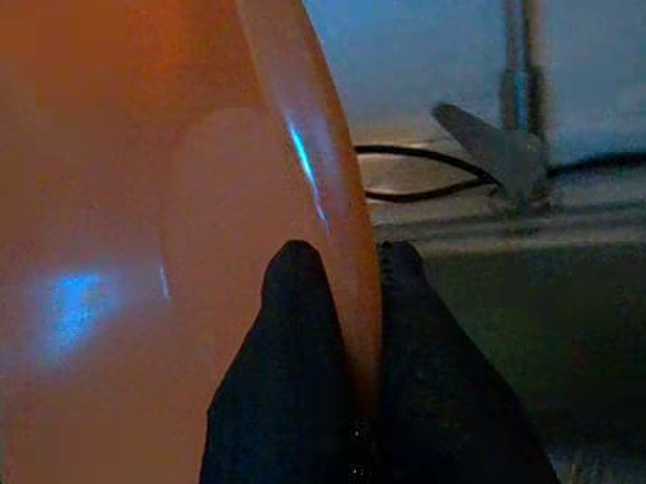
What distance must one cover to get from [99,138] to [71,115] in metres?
0.01

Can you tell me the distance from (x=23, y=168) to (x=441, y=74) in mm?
285

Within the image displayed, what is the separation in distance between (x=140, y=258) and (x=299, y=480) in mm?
152

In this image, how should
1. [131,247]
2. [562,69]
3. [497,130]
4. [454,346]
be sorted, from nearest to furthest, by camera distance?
[454,346] → [131,247] → [497,130] → [562,69]

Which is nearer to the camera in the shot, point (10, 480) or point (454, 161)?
point (10, 480)

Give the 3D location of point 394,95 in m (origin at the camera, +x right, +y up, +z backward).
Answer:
(0.051, 0.106, -0.402)

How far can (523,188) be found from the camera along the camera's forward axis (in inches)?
14.14

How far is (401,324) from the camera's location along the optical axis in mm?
71

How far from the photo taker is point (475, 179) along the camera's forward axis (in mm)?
411

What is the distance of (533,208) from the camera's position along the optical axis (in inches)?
14.65

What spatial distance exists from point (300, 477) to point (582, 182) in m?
0.39

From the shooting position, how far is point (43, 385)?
8.14 inches

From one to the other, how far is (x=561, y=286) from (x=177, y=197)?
0.26 meters

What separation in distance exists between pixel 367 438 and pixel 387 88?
36.1 cm

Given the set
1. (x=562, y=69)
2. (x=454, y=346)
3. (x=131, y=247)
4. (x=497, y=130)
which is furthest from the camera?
(x=562, y=69)

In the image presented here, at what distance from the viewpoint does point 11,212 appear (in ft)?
0.68

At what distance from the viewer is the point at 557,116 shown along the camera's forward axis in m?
0.40

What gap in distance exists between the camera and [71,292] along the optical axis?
0.678ft

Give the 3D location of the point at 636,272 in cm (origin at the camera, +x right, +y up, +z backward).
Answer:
(18.2, -1.8, -33.0)

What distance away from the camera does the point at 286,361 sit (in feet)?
0.21

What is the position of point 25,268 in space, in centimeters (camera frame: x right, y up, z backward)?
(-11.4, -1.0, -21.0)

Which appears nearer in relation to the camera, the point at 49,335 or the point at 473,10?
the point at 49,335

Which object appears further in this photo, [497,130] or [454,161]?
[454,161]
